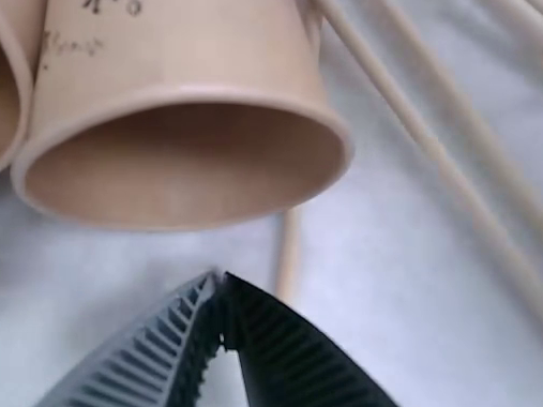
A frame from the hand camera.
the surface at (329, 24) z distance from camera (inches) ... 6
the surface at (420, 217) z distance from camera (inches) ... 5
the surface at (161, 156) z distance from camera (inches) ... 6
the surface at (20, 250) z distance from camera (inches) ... 6
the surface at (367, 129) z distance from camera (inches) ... 6
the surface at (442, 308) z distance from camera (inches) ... 5
